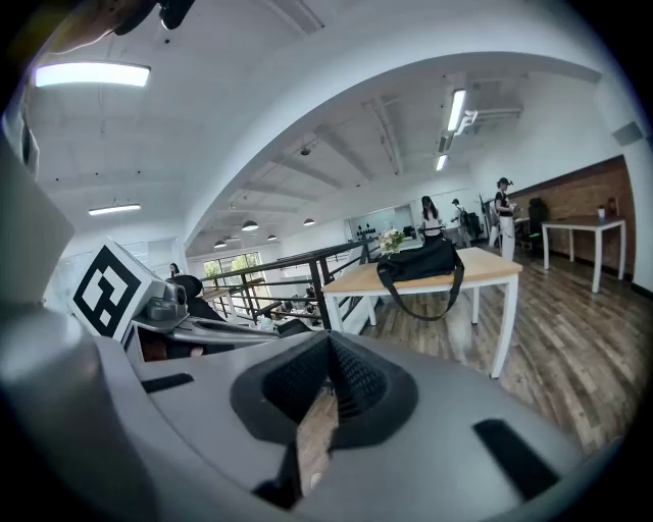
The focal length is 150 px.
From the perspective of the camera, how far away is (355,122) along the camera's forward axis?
8.724ft

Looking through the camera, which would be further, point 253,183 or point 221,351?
point 253,183

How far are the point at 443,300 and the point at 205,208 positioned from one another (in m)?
3.978

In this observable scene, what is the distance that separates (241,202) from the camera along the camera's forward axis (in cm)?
470.8

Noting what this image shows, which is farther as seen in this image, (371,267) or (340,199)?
(340,199)

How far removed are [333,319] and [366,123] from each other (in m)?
3.868

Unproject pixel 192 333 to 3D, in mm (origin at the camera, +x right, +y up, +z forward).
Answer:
(-102, -57, 87)

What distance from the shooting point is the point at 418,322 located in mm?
1472

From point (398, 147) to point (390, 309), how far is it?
14.588 feet

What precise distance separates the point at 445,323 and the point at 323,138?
13.068 ft

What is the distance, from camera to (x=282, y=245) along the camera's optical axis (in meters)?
6.542

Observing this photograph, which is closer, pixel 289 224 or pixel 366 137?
pixel 366 137

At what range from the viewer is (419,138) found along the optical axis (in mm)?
3180

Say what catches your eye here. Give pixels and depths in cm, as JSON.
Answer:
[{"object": "bag", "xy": [417, 262], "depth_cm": 77.9}]

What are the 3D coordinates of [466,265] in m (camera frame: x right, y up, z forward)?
(0.816, -0.041, 0.724)

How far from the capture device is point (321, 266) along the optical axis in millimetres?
1403

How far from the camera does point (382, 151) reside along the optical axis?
12.845 feet

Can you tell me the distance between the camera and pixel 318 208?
6.392 m
